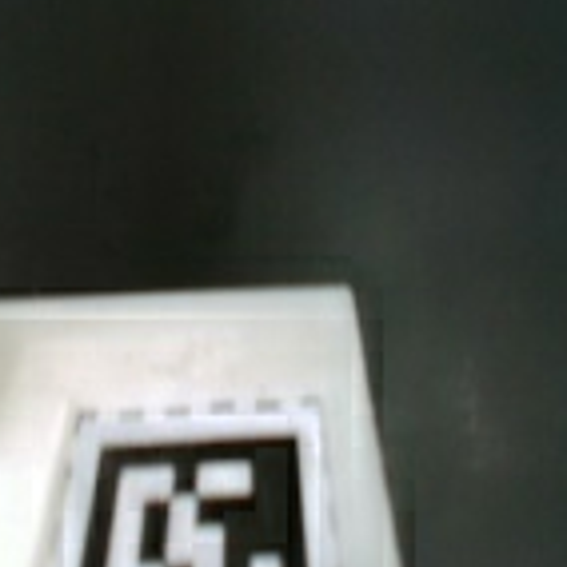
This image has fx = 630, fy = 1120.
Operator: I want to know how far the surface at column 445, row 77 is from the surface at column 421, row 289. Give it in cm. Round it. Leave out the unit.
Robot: 3
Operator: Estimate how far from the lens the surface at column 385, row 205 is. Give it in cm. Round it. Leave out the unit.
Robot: 14
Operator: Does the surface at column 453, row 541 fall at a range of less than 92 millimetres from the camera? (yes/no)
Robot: No
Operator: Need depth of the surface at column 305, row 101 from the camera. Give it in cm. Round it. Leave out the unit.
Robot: 13
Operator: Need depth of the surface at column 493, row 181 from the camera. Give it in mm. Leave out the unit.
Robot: 136
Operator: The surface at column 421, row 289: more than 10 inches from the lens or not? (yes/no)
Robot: No
